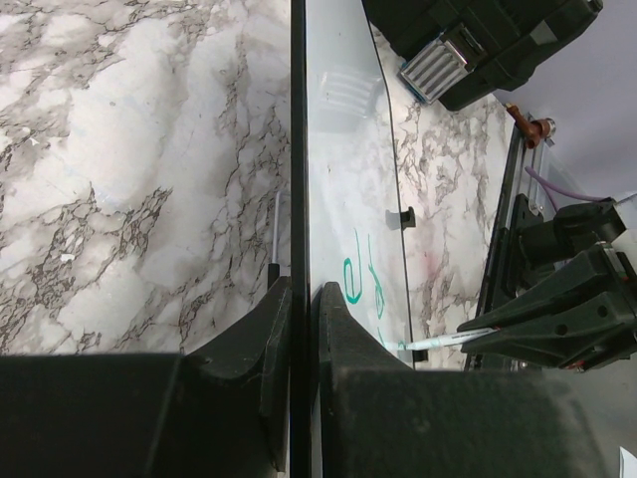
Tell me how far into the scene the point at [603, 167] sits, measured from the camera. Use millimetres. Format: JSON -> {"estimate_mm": 785}
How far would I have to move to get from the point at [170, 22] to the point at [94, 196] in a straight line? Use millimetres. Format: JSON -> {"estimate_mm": 190}
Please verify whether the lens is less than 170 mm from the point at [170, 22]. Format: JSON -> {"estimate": false}
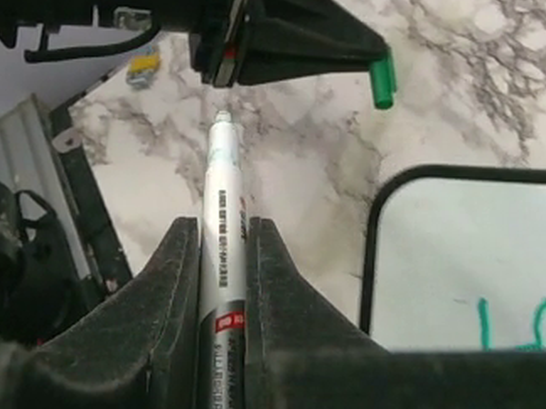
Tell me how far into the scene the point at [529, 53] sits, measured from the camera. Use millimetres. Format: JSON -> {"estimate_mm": 487}
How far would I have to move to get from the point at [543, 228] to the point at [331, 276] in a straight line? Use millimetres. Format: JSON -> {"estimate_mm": 231}
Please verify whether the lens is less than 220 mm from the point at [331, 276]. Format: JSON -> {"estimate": false}
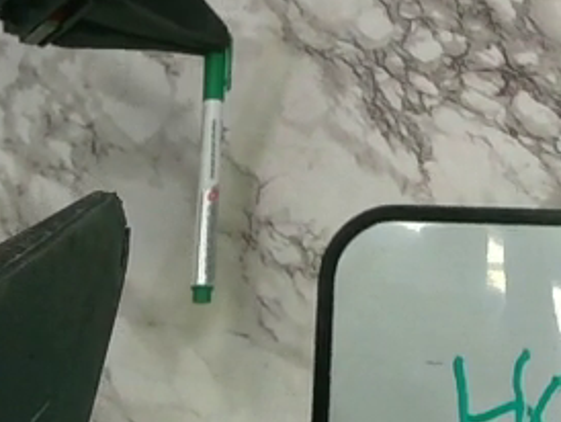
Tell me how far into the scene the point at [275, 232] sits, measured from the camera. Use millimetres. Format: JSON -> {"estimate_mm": 482}
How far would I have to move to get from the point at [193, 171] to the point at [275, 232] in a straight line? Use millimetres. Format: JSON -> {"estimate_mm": 73}
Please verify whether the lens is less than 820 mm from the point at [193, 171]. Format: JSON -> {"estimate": true}
